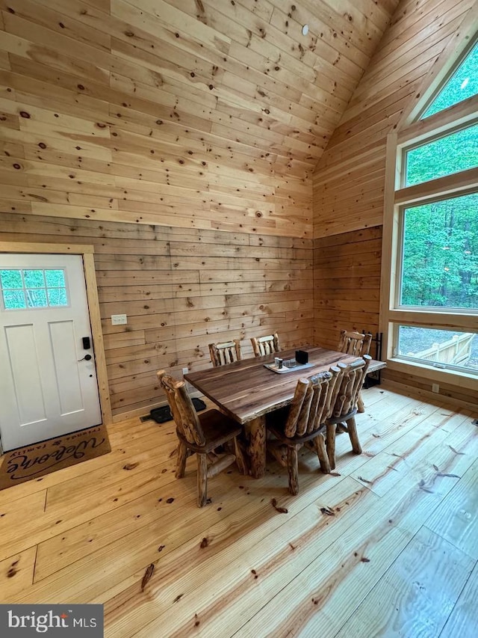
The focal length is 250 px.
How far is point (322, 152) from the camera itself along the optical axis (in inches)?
164

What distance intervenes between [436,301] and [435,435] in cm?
164

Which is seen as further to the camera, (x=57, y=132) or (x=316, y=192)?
(x=316, y=192)

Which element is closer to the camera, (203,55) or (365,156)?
(203,55)

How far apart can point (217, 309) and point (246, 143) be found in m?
2.30

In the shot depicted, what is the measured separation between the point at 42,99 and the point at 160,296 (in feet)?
6.91

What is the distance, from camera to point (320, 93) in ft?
11.0

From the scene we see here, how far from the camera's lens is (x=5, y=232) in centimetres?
234

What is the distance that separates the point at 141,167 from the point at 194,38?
126 cm

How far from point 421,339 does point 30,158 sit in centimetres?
491

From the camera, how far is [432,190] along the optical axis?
3.01 m

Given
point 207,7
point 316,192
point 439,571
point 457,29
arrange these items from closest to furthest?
point 439,571
point 207,7
point 457,29
point 316,192

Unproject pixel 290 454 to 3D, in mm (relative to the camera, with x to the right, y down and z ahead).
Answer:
(390, 1015, 1881)

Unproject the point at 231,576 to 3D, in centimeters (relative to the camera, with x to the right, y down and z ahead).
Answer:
(-4, 141, 138)

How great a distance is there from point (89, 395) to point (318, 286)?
154 inches

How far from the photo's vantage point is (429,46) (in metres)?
2.87

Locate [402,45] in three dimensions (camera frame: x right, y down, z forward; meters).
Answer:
(2.00, -3.36, 3.07)

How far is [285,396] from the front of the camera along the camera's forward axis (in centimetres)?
184

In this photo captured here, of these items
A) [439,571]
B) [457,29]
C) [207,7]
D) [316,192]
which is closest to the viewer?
[439,571]

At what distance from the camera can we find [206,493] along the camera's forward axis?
1.87 m

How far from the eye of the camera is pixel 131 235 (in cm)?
295

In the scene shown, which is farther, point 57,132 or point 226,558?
point 57,132

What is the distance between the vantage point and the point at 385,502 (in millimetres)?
1791
